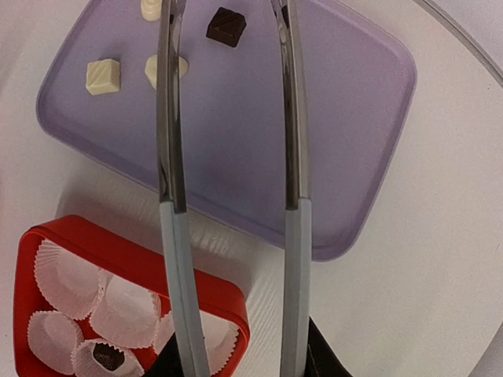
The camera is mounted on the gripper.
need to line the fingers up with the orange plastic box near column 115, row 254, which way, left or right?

left

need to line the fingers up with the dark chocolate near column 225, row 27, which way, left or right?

left

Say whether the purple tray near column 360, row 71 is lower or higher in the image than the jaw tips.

higher

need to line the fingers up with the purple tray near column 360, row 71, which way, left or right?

right

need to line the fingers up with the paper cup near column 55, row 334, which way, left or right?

left

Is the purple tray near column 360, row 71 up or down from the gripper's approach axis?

up

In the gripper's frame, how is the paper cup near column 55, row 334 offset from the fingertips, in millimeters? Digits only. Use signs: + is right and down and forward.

[-187, 127, 51]

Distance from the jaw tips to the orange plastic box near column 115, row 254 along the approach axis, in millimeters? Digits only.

75

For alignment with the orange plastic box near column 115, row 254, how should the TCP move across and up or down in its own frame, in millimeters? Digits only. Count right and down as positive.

[-91, 31]

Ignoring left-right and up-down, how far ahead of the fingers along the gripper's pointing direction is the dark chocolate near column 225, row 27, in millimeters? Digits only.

165

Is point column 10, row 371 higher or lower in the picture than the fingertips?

lower

